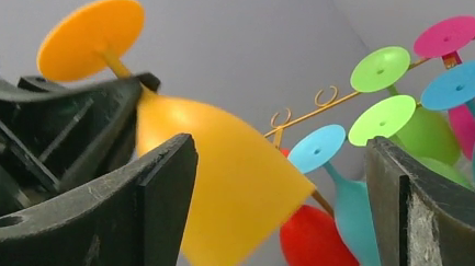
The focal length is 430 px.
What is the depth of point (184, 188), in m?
0.14
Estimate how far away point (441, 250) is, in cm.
7.4
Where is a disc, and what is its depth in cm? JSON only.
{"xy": [109, 24], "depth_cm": 26.7}
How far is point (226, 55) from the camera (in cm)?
82.1
